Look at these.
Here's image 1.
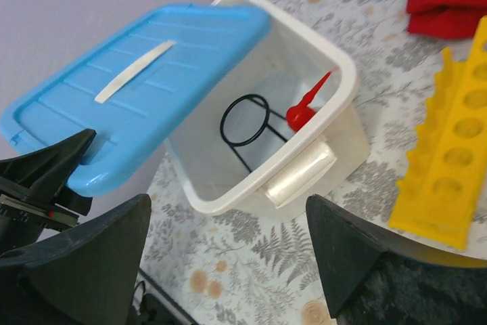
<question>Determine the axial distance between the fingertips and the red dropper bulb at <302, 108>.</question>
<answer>177mm</answer>
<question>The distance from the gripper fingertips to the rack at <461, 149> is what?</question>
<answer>257mm</answer>
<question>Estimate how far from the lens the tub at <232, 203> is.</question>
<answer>309mm</answer>
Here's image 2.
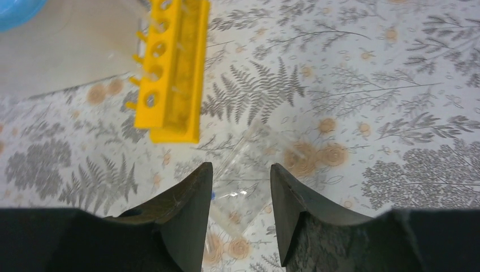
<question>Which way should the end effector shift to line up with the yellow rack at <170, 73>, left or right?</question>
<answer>left</answer>
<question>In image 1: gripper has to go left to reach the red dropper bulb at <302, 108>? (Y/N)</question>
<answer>N</answer>
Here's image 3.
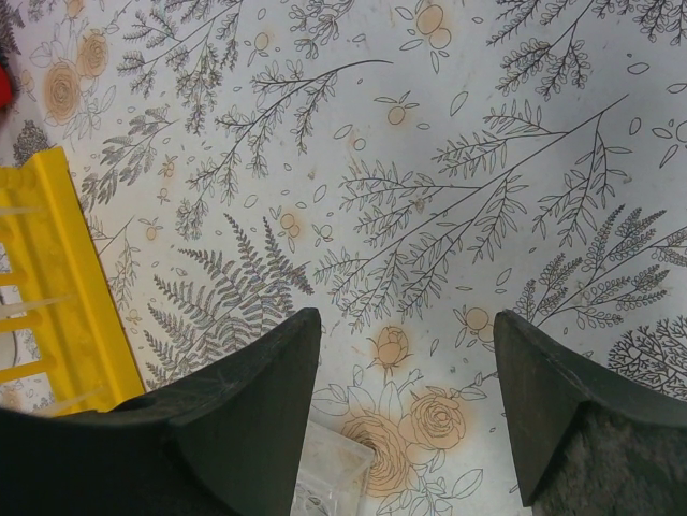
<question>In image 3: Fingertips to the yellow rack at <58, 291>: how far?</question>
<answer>280mm</answer>
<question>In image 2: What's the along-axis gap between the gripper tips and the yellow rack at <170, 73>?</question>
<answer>164mm</answer>
